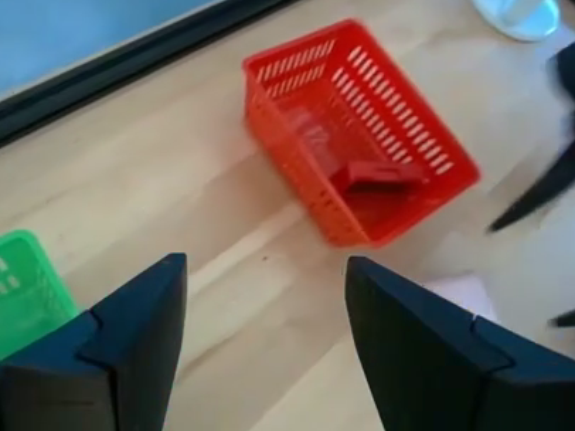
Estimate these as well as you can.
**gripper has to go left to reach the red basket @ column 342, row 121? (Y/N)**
N.

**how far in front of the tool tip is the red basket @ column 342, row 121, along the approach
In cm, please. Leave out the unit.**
28.1

